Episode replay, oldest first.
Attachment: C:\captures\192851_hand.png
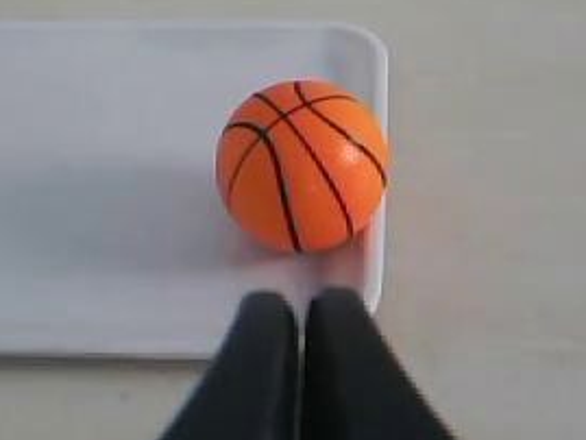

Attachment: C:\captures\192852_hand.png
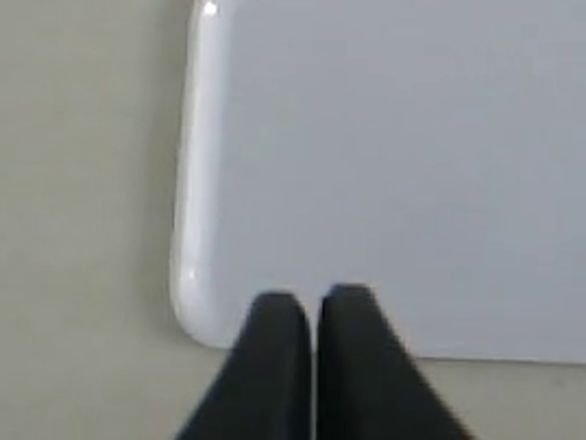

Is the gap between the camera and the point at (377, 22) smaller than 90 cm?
yes
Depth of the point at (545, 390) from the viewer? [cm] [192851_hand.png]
Roughly 33.4 cm.
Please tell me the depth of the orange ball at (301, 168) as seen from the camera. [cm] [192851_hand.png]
About 34.9 cm.
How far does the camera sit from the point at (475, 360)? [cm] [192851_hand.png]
I'd say 34.5 cm.
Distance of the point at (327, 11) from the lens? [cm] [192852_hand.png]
Estimated at 53.9 cm.
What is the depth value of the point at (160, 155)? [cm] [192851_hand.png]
43.6 cm from the camera.
